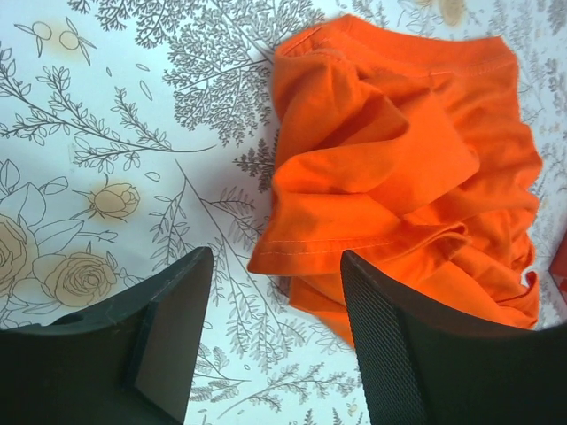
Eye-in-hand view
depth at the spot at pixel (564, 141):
44 centimeters.
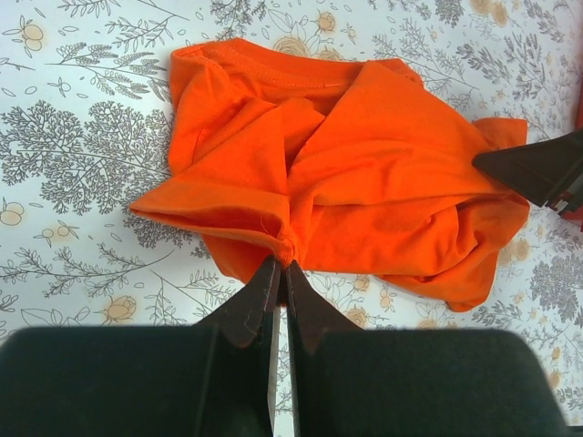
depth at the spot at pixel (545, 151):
33 centimeters.
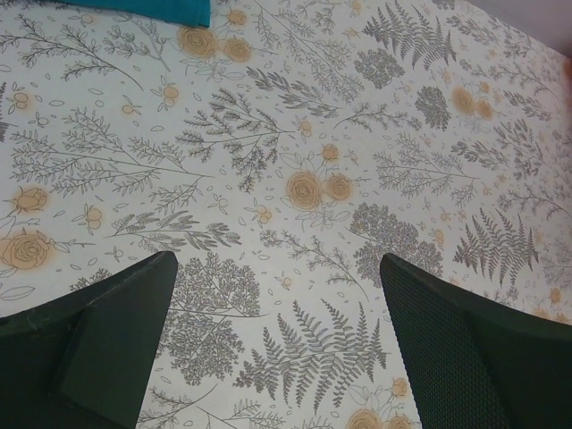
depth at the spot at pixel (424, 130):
44 centimeters.
